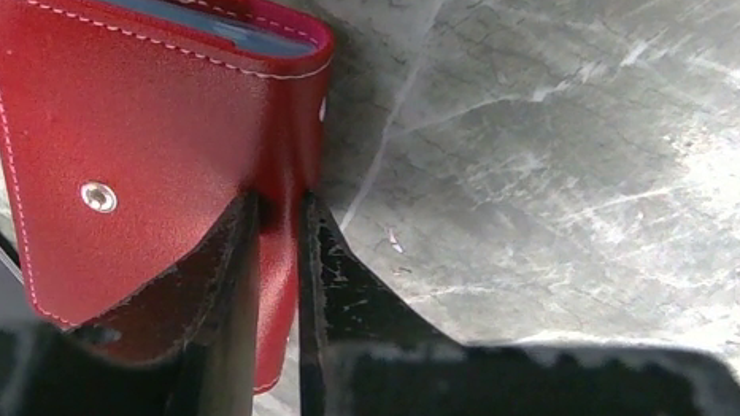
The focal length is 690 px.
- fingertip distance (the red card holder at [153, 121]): 0.034 meters.
